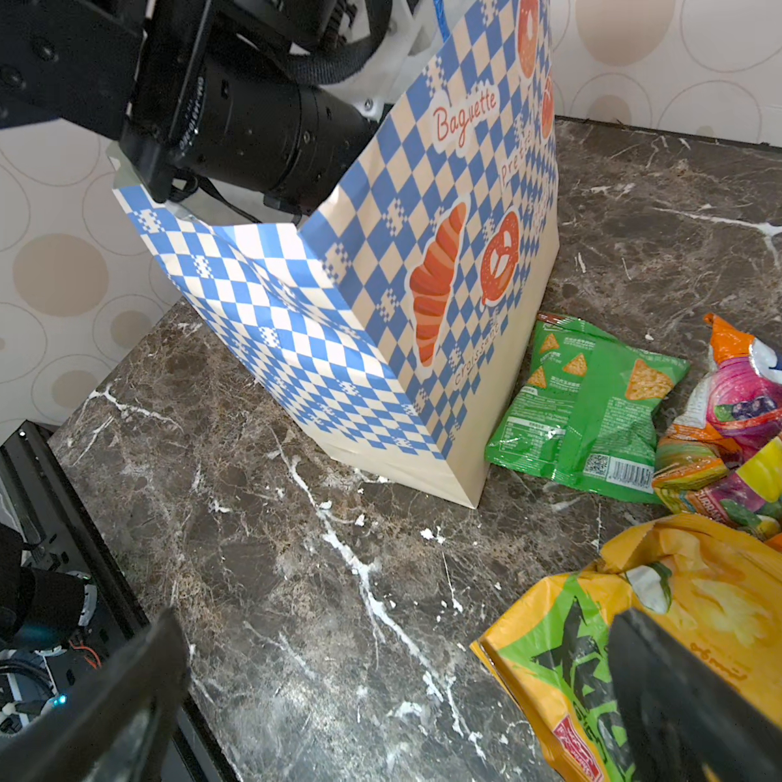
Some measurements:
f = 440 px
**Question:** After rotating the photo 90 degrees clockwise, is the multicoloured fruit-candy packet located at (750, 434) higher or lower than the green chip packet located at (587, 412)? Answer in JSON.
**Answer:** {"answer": "lower"}

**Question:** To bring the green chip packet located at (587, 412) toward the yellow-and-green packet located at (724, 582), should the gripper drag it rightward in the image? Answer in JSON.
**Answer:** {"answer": "yes"}

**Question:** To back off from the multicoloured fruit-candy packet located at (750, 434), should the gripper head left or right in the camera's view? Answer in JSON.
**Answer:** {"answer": "left"}

